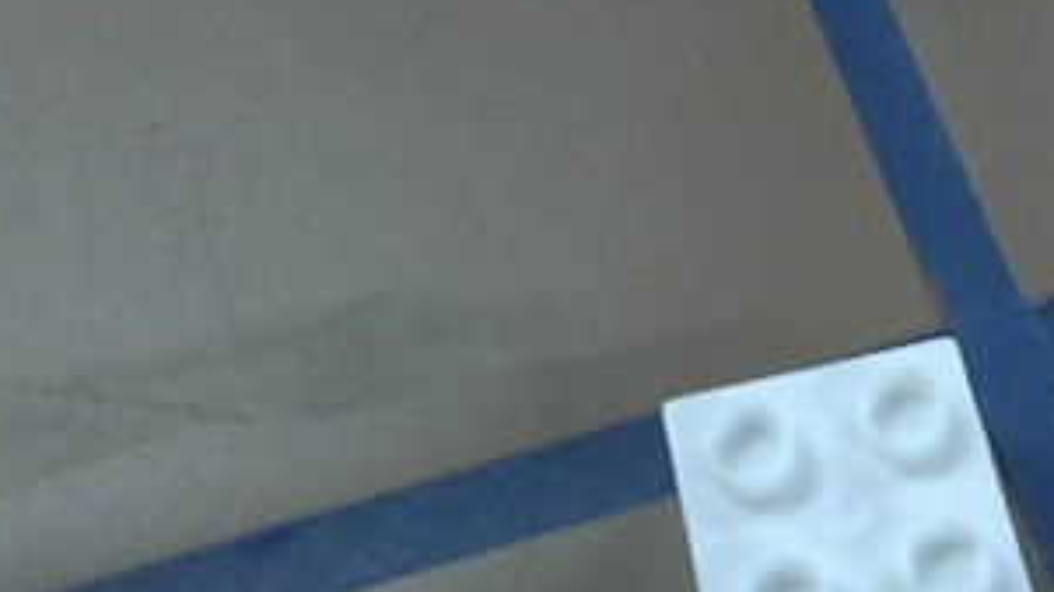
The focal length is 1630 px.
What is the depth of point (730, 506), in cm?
16.4
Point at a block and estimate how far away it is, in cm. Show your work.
Pixel: (859, 576)
Opposite edges: (694, 575), (1004, 502)
Apparent span = √((1004 - 694)² + (575 - 502)²) = 318 px
Real span ≈ 3.2 cm
Distance = focal length · real span / apparent span = 1630 · 3.2 / 318 = 16.4 cm
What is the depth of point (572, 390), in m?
0.19
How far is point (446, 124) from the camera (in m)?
0.21
